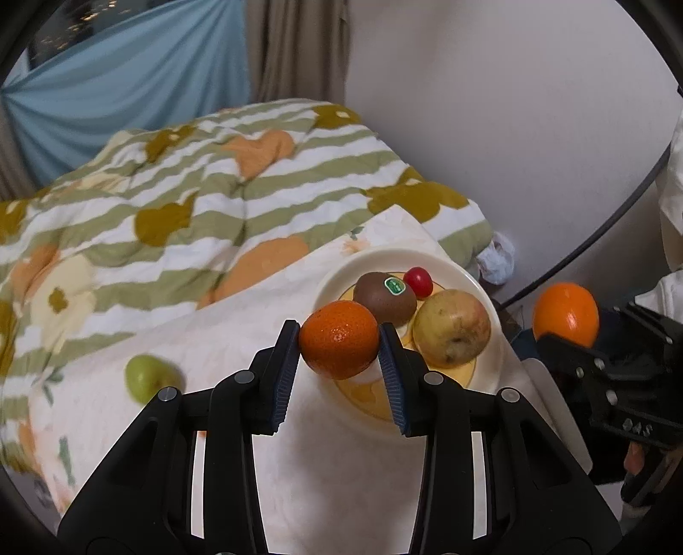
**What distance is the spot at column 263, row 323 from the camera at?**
I'd say 9.9in.

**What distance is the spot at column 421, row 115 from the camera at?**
I'd say 30.7in.

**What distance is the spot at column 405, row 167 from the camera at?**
I'd say 26.9in.

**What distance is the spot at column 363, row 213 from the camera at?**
I'd say 20.7in.

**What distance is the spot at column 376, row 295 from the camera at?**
I'd say 9.1in.

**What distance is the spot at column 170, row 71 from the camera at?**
I'd say 30.8in.

